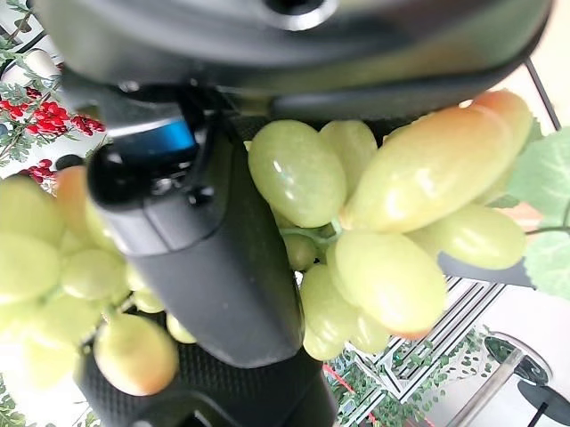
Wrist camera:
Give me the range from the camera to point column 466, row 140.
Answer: approximately 62 mm
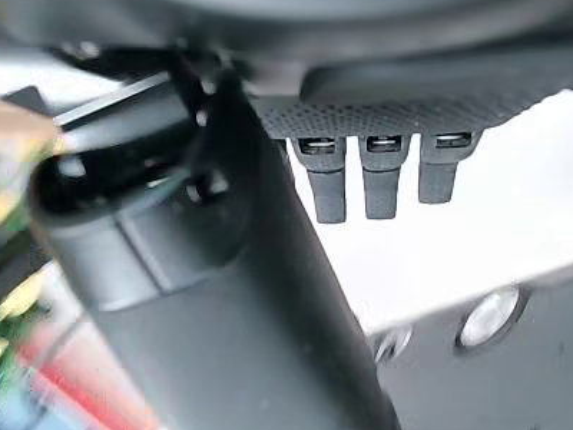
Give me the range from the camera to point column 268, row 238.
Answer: approximately 67 mm
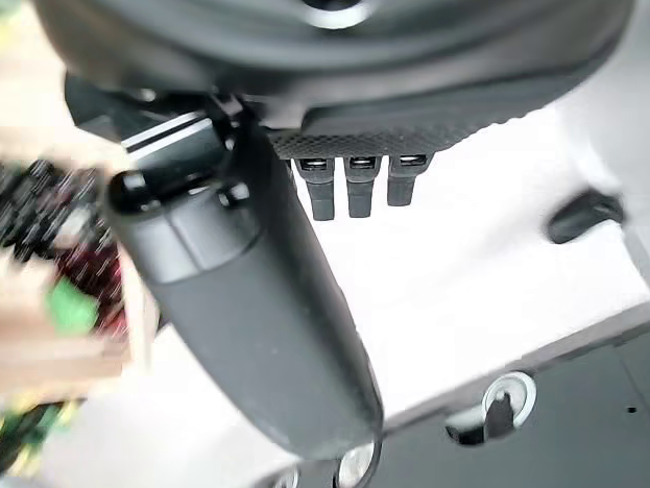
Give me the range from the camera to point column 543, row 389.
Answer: approximately 580 mm
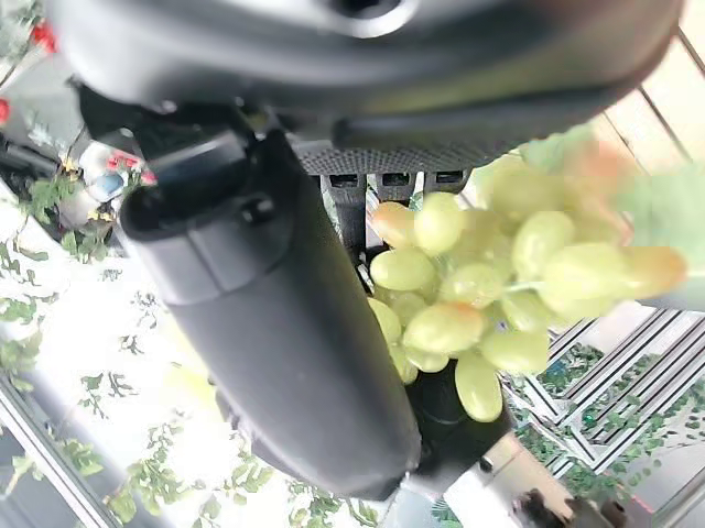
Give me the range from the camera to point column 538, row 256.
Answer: approximately 128 mm
